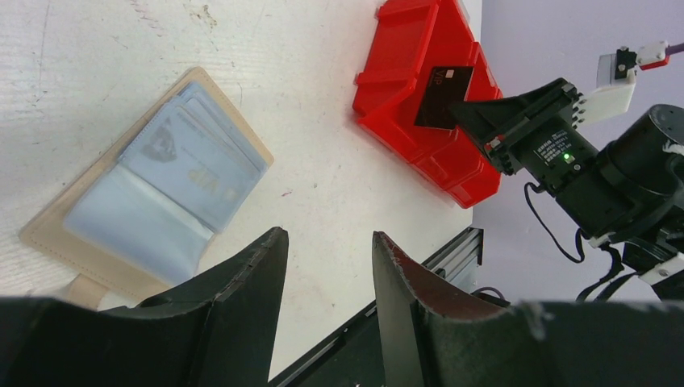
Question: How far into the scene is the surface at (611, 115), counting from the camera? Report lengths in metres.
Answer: It's about 0.345m away.

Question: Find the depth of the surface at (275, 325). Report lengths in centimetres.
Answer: Estimated at 12.7cm.

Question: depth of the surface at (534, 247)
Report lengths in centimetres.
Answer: Its depth is about 74.8cm.

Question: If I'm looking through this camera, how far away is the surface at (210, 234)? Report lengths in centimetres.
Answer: Roughly 28.3cm from the viewpoint.

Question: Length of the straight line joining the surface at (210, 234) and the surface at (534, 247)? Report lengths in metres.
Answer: It comes to 0.706m.

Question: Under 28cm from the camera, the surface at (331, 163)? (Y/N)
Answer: N.

